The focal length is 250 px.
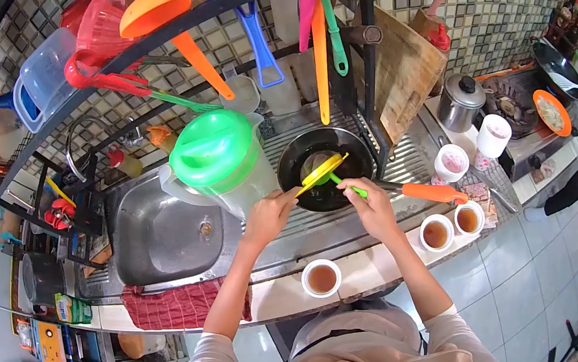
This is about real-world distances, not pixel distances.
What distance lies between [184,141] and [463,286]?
4.866 feet

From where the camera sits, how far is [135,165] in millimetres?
781

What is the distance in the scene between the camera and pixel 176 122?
70.6 centimetres

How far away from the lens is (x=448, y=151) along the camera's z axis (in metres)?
0.458

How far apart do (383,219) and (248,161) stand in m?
0.238

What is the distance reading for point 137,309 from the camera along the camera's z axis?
54.4cm

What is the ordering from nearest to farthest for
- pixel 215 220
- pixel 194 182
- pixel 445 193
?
pixel 445 193 → pixel 194 182 → pixel 215 220

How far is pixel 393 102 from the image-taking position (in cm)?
41.4

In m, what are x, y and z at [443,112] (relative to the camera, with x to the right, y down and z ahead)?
(0.411, -0.178, 0.549)

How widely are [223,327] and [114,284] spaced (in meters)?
0.543

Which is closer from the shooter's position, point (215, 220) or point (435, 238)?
point (435, 238)

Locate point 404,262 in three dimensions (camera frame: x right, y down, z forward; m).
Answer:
(0.189, 0.134, 0.359)

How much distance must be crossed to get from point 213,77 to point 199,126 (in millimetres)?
138

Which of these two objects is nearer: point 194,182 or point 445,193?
point 445,193

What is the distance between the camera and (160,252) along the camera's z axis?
76.7cm

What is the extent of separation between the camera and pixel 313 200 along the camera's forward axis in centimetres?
54.3

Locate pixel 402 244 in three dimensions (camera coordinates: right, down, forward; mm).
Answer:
(185, 105, 365)

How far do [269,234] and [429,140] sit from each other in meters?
0.468

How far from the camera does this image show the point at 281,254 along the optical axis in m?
0.562

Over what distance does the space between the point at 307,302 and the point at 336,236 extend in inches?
6.31

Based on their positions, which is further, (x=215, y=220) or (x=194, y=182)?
(x=215, y=220)

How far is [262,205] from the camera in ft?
1.421

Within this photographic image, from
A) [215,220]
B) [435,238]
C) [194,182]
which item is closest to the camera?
[194,182]
